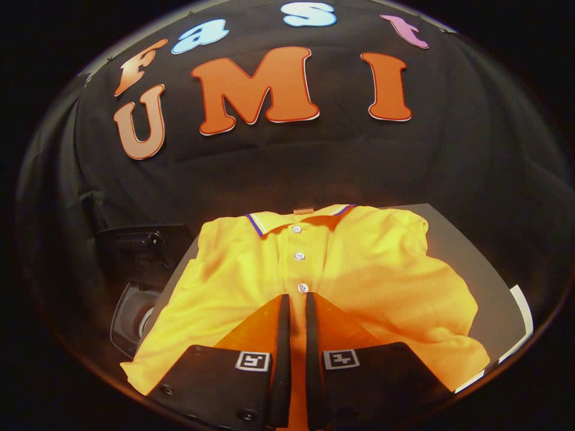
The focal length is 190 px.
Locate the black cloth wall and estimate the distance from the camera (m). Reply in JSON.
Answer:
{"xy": [293, 168], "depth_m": 0.607}

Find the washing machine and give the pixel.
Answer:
[133, 318]

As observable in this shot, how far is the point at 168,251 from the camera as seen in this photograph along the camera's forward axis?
0.881 meters

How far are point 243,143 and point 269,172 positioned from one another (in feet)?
0.452

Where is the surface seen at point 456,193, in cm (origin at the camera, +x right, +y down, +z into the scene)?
(74.0, -11.7, 59.6)

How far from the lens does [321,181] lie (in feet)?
2.050

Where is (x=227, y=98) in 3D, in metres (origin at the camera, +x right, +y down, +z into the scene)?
(-0.194, -0.422, 0.476)

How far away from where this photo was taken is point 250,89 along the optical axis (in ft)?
1.516

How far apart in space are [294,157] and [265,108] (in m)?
0.206

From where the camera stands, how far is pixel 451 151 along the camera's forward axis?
0.505 meters

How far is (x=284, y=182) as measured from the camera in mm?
634

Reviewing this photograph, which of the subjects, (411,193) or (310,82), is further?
(411,193)

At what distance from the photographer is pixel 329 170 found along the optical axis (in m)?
0.604

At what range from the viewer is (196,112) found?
502 millimetres

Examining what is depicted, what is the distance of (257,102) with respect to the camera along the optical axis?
488 millimetres

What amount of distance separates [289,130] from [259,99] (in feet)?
0.504

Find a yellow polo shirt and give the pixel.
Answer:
(364, 281)

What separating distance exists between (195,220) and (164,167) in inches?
11.27

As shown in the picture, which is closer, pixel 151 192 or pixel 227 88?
pixel 227 88

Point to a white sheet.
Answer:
(527, 318)

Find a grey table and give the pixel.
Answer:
(469, 263)
